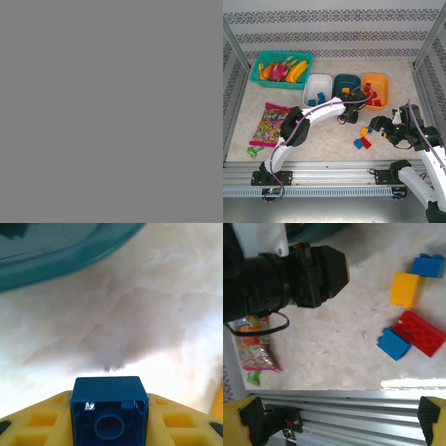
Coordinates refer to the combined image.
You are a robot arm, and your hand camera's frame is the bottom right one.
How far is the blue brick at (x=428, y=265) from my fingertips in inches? Approximately 7.6 in.
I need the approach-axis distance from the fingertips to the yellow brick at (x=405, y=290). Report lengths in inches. It's 6.5 in.
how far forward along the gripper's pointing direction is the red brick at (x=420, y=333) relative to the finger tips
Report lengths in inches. 5.8 in or so.
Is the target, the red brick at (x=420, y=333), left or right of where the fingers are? Should be right.
